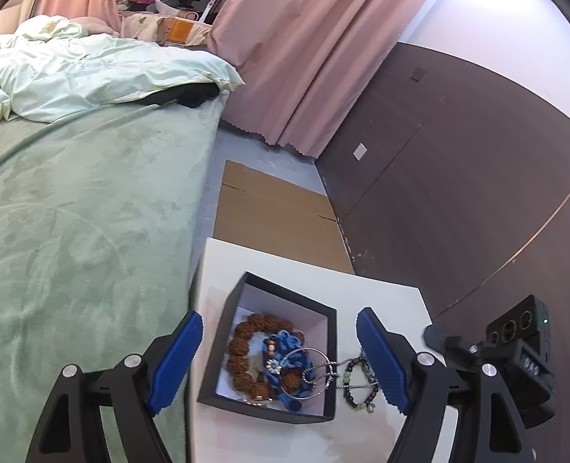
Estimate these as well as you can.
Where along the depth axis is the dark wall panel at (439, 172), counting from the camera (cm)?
86 cm
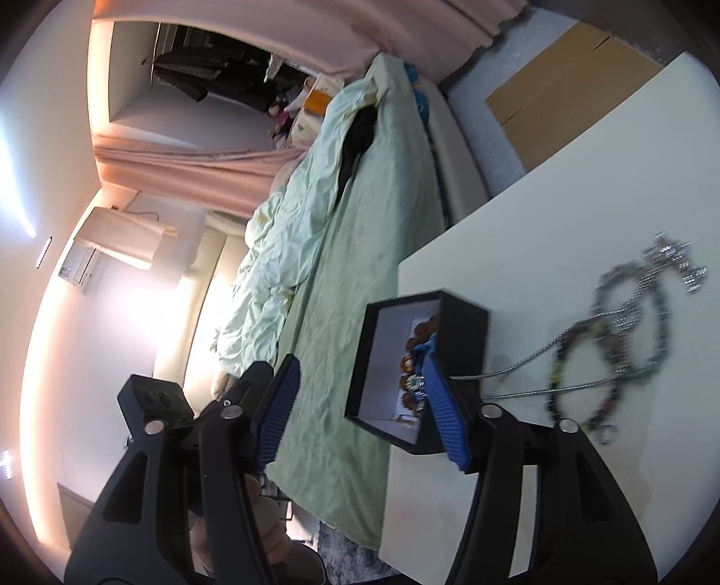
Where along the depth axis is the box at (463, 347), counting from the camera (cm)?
19 cm
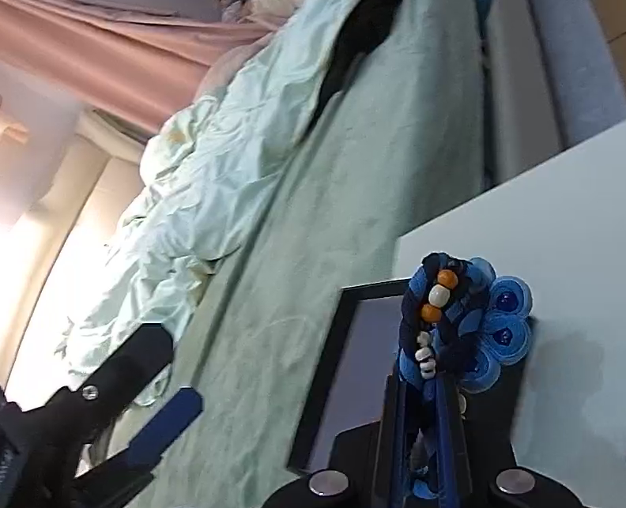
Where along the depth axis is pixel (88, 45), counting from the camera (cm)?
201 cm
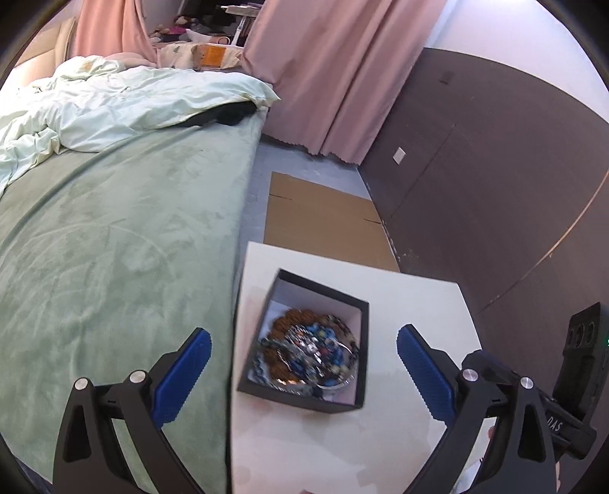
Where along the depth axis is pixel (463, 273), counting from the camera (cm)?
77 cm
